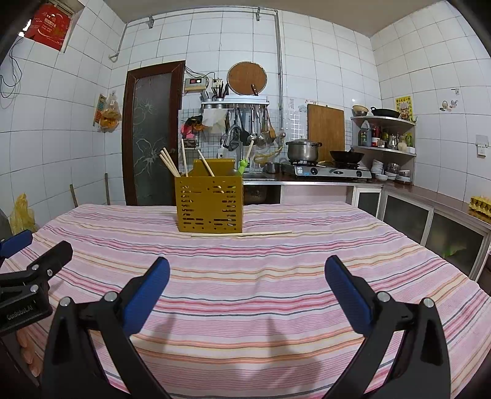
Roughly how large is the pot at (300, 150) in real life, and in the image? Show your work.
True size ≈ 23.5 cm
Edges: (287, 150), (318, 151)
Size in pixels = √((318 - 287)² + (151 - 150)²) = 31 px
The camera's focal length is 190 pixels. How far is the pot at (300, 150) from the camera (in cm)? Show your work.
Distance = focal length · true size / size in pixels = 190 · 23.5 / 31 = 144.0 cm
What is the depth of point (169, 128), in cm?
157.5
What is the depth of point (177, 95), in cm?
149.4
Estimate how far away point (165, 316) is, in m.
0.178
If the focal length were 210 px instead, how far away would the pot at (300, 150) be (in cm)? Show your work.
Distance = focal length · true size / size in pixels = 210 · 23.5 / 31 = 159.2 cm
